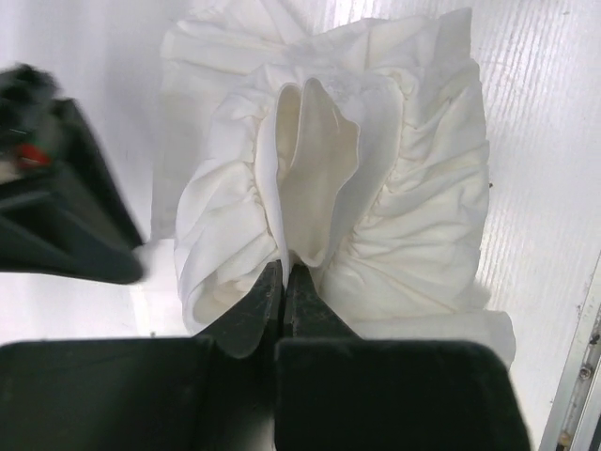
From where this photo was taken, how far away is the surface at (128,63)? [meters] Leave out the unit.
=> 0.250
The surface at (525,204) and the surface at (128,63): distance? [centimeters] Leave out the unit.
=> 27.2
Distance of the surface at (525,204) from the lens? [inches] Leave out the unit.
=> 8.4
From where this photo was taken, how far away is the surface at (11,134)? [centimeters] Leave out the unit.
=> 13.0
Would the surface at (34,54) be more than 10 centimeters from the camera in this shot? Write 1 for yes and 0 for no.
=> 1
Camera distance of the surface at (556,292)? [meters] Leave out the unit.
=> 0.218
